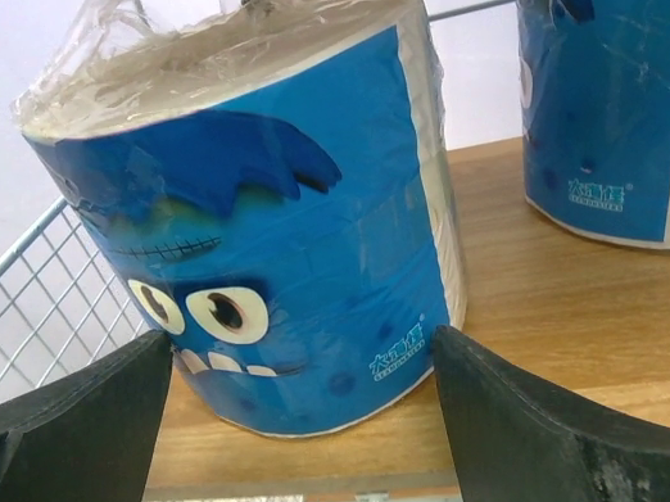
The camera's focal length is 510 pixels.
1. Q: how far are the fingertips from the blue-wrapped paper towel roll at [249, 159] (mm)?
64 millimetres
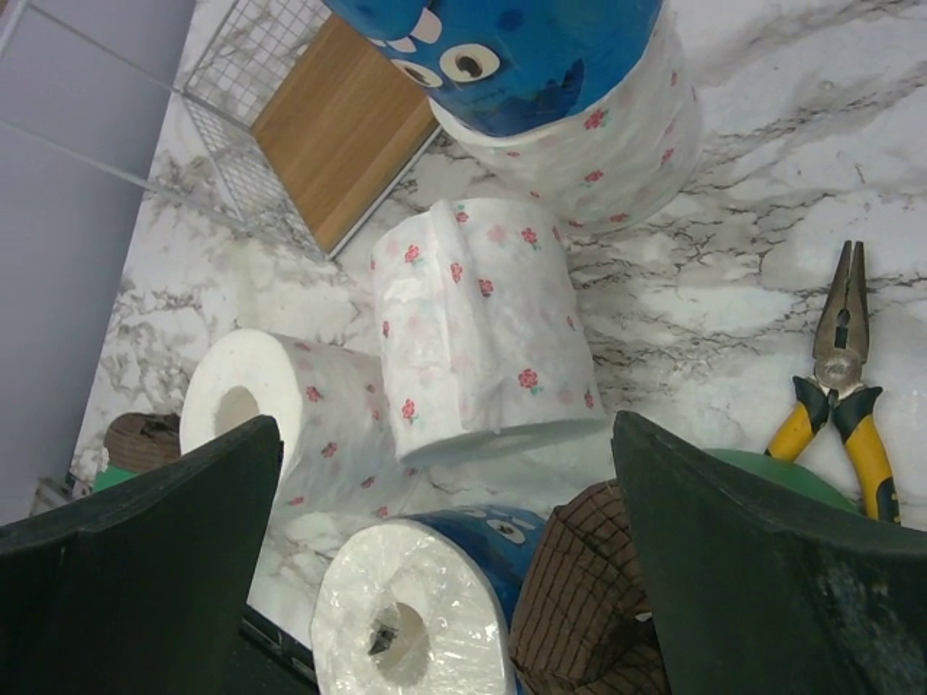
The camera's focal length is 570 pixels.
2. Q: how far are the fingertips from the top blue roll (mm)?
133 millimetres
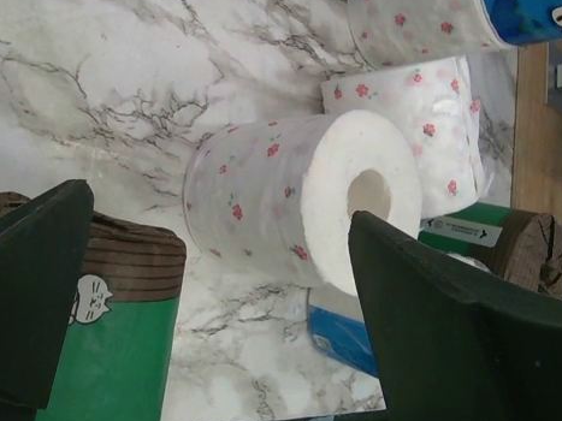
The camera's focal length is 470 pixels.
3. Q: how far are the fingertips from the roll at [276, 188] (mm)?
110 millimetres
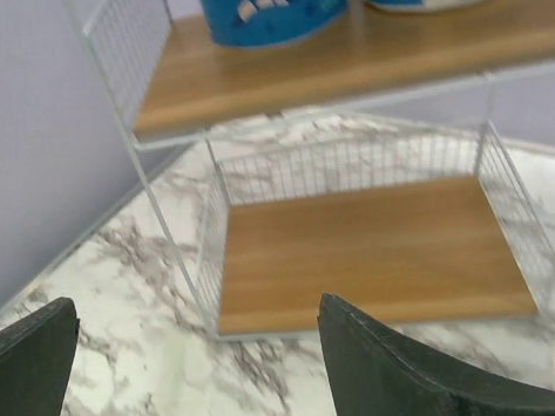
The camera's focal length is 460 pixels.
4. Q: how far are the fingertips from the blue roll at [259, 5] (mm)?
249 millimetres
